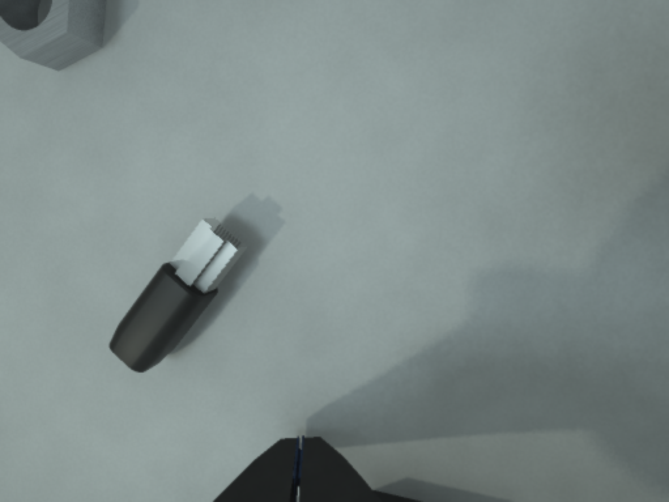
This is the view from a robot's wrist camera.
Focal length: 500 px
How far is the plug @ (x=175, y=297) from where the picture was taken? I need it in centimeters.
12 cm from the camera.
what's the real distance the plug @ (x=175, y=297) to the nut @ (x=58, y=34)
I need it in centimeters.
Somewhere around 7 cm.
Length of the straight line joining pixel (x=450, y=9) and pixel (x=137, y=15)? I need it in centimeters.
Estimated: 8 cm.
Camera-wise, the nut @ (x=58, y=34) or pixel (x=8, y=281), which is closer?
Looks like the nut @ (x=58, y=34).
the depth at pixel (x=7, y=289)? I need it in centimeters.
15 cm.
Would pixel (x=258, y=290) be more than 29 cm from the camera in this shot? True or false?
False.
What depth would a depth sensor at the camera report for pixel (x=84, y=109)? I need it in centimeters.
Roughly 14 cm.
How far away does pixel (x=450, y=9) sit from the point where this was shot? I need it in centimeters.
Roughly 12 cm from the viewpoint.
